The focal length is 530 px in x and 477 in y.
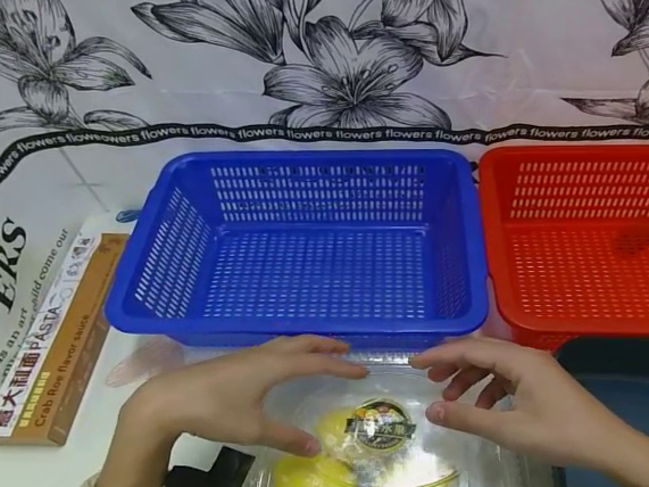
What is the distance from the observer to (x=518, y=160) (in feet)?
1.990

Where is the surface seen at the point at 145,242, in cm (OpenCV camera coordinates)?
(-17.8, 0.1, 55.1)

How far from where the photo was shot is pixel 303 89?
559mm

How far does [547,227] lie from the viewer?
25.35 inches

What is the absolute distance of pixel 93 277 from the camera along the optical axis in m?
0.618

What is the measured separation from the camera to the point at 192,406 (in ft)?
1.094

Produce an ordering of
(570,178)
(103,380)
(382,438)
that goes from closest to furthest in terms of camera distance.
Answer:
1. (382,438)
2. (103,380)
3. (570,178)

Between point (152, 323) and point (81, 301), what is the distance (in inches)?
4.47

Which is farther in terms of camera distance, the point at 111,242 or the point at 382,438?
the point at 111,242

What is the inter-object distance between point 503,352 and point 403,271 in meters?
0.274

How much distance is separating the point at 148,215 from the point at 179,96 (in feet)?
0.461

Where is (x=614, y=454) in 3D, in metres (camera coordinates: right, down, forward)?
(0.170, 0.136, 0.288)

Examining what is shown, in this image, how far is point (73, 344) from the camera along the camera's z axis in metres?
0.553

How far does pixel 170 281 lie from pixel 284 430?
26.5 cm

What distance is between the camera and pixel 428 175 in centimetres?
62.3

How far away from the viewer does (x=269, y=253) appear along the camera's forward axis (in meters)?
0.654

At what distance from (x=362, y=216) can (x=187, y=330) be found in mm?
261

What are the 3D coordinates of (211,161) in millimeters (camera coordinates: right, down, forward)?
(-130, -104, 648)

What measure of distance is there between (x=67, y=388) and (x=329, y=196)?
0.363 m

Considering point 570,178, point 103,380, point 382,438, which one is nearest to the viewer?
point 382,438

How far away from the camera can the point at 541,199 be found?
0.633 metres
